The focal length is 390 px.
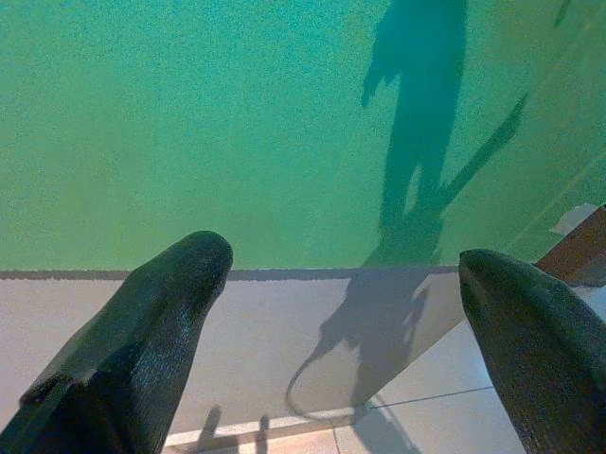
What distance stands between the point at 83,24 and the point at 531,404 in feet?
0.678

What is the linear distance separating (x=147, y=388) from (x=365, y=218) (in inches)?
9.77

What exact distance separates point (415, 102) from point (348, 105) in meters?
0.042

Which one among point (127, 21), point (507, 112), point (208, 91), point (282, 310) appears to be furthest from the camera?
point (282, 310)

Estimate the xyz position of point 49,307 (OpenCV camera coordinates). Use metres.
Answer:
(-0.197, 0.062, 0.296)

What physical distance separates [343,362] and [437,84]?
1.408 feet

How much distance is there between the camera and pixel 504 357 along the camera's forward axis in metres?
0.081

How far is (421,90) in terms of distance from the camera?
22.8 centimetres

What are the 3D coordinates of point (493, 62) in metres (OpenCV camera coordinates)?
(0.110, -0.096, 0.224)

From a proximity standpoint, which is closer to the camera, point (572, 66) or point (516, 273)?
point (516, 273)

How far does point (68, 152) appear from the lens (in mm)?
205

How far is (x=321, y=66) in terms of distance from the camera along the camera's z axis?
8.20 inches

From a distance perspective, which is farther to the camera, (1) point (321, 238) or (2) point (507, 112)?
(1) point (321, 238)

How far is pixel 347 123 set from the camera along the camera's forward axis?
0.775 ft

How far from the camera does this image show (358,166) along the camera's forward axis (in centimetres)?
26.1

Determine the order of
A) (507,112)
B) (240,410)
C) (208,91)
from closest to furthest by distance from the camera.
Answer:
(208,91), (507,112), (240,410)

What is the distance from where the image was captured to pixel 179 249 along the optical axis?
88mm

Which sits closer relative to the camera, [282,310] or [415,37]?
[415,37]

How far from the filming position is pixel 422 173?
27.7 cm

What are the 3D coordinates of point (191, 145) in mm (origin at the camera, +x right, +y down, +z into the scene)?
(-66, -48, 224)

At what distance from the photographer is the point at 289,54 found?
0.656ft

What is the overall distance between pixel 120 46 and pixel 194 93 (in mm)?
39

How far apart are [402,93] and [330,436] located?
0.800 m
